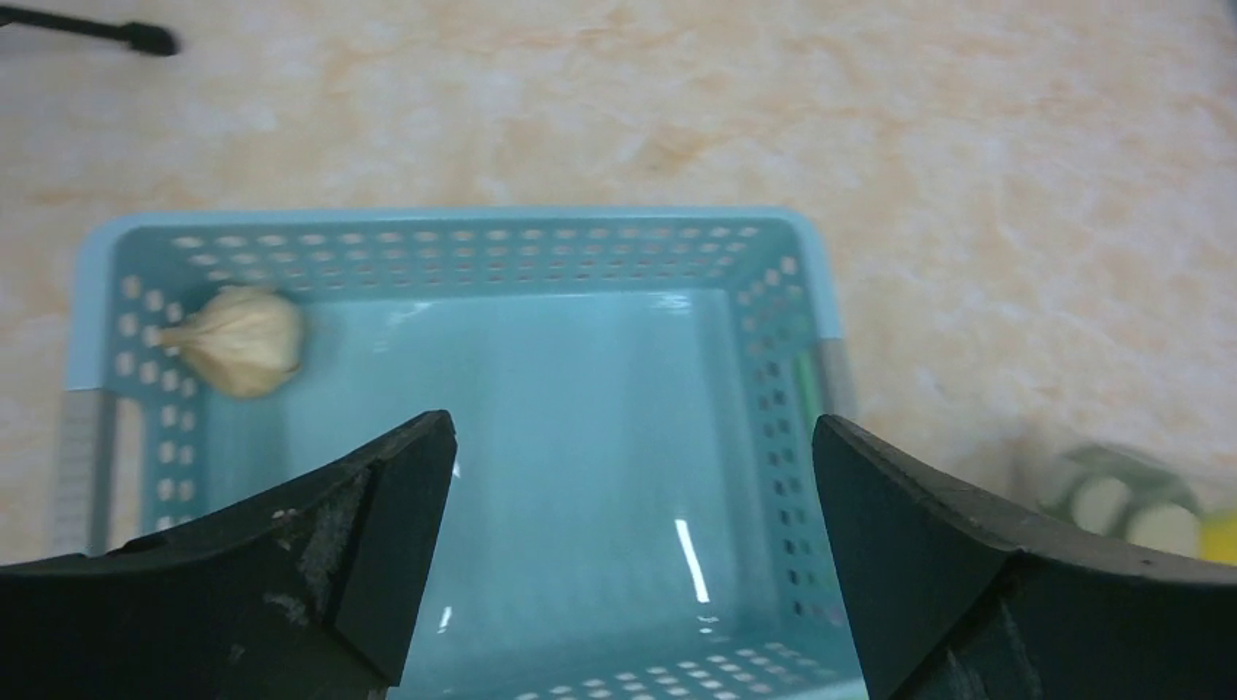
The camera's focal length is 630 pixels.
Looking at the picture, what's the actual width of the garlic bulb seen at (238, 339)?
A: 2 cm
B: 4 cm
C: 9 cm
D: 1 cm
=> B
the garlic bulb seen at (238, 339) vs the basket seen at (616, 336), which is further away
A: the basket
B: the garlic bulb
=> A
